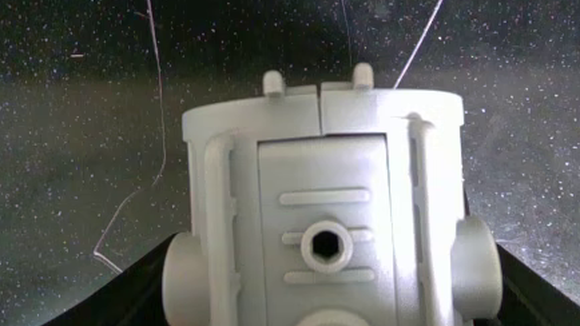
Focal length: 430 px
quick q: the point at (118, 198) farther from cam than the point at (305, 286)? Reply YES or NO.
YES.
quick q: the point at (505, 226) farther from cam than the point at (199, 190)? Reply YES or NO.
YES.
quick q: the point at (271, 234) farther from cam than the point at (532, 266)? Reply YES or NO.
NO.
